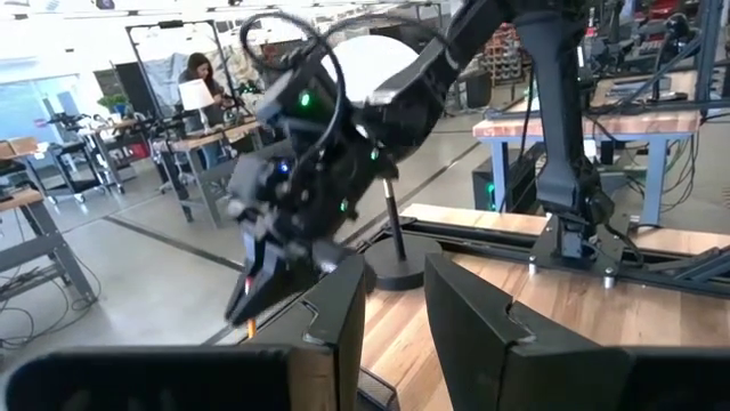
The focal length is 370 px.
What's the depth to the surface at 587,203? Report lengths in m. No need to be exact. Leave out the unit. 0.5
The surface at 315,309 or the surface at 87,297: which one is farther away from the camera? surface at 87,297
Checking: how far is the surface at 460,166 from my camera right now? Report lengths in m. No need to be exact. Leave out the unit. 3.9
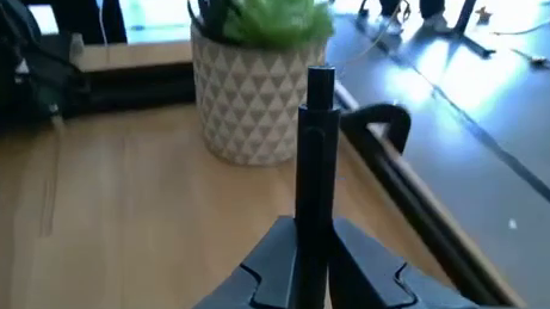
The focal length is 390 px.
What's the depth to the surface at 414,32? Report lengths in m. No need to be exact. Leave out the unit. 2.9
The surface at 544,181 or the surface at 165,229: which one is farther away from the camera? surface at 544,181
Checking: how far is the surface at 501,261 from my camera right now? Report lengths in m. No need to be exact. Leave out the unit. 1.4
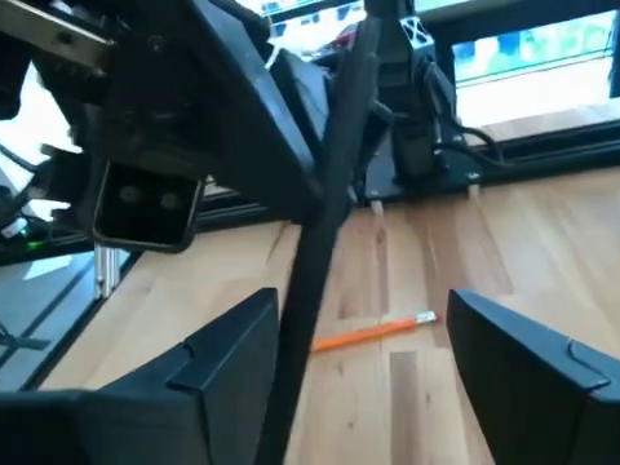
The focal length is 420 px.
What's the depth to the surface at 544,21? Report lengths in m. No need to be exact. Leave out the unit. 0.6
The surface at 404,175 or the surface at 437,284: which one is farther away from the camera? surface at 404,175
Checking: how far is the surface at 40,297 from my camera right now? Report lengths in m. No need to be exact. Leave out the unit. 0.5
